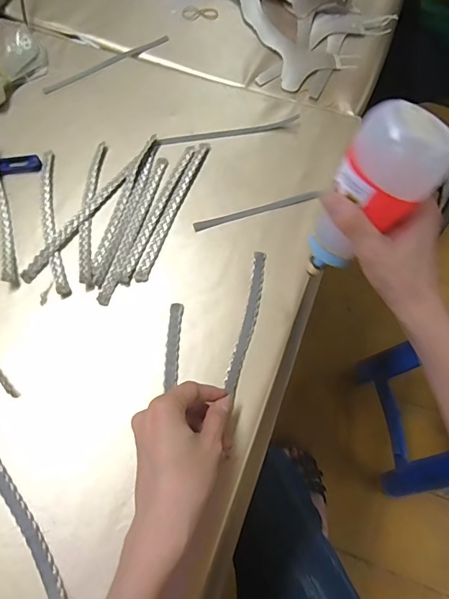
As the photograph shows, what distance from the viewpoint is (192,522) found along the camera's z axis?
0.933ft

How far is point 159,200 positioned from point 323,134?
8.64 inches

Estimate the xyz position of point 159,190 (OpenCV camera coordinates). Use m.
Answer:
(-0.074, -0.124, 0.482)

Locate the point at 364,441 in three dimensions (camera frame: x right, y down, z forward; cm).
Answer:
(35.5, 36.0, 107.1)

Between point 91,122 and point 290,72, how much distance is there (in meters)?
0.273

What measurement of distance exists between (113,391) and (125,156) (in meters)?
0.275

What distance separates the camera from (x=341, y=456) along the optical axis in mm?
1072

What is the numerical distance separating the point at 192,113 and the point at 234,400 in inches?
13.93

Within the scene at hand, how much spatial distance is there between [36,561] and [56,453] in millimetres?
83

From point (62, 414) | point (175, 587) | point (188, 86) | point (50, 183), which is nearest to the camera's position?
point (175, 587)

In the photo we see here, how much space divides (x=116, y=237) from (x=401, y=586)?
1.033 m

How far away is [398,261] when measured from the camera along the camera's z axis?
1.051ft

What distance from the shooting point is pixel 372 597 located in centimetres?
97.1

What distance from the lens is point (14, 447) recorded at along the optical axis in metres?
0.376

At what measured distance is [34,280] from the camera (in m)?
0.437

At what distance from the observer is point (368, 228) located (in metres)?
0.318

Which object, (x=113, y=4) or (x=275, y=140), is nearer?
(x=275, y=140)

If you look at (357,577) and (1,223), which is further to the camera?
(357,577)

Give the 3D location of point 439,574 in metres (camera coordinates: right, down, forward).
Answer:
(0.484, 0.620, 0.952)

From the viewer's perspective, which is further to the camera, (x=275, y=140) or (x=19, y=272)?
(x=275, y=140)

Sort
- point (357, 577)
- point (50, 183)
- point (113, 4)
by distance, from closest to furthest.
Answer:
1. point (50, 183)
2. point (113, 4)
3. point (357, 577)

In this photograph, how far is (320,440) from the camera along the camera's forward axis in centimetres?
108.4

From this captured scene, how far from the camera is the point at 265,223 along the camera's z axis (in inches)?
18.64
